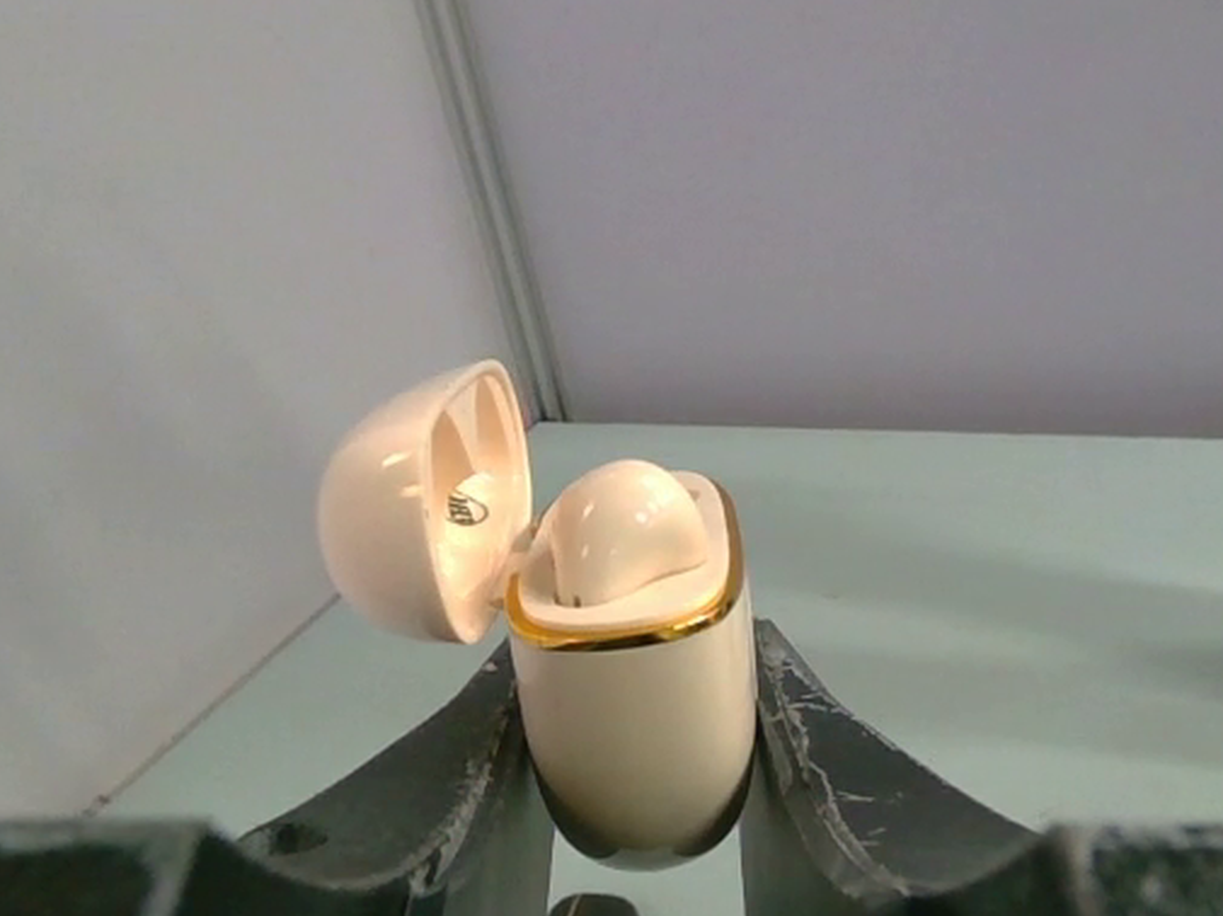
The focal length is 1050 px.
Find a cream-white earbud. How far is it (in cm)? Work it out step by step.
Location: (626, 534)
Edges: (553, 556), (692, 498)
Apparent size = sqrt((692 - 553)**2 + (556 - 498)**2) = 151 px
Physical size ~ 1.4 cm
Distance = focal length * physical size / apparent size = 1050 * 1.4 / 151 = 9.7 cm
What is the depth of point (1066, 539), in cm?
68.4
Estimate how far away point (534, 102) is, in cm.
90.9
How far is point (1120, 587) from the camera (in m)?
0.630
